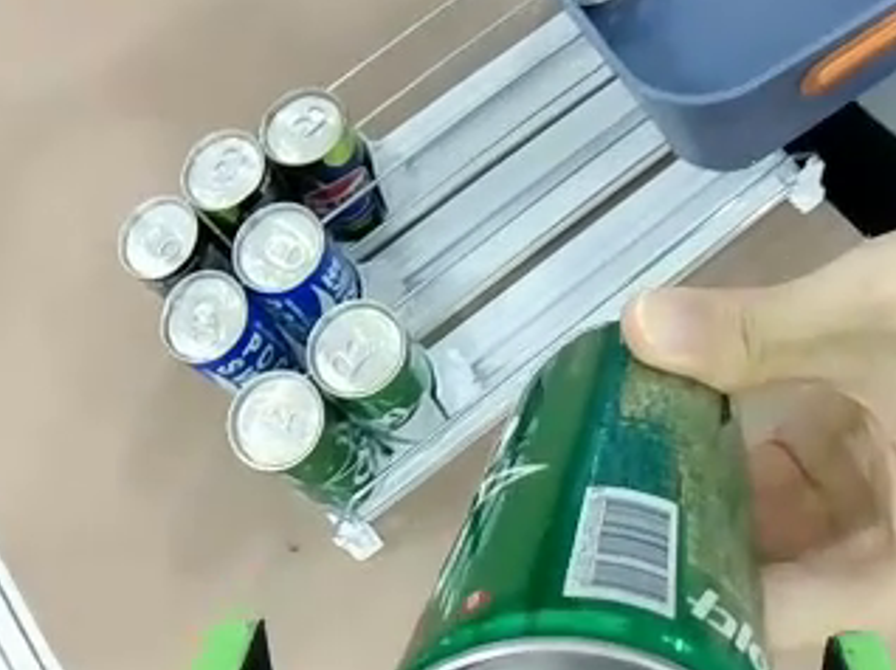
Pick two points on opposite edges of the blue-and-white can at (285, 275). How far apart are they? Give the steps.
True size ≈ 4.9 cm
Edges: (258, 299), (329, 239)
Size in pixels = √((329 − 258)² + (299 − 239)²) = 93 px
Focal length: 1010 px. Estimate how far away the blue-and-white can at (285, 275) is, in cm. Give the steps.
Depth = focal length × true size / size in pixels = 1010 × 4.9 / 93 = 53.2 cm
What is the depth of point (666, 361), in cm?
21.4
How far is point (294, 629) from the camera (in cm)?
60.7
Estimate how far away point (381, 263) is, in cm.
66.3
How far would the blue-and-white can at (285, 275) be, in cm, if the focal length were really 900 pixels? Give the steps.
Depth = focal length × true size / size in pixels = 900 × 4.9 / 93 = 47.4 cm
